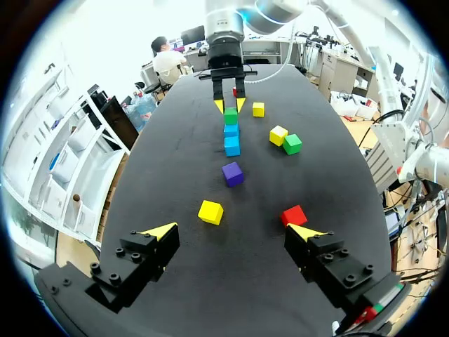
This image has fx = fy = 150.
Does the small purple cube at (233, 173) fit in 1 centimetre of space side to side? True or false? False
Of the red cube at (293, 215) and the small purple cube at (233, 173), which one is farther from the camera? The small purple cube
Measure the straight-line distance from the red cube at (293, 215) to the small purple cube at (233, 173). 12.7 centimetres
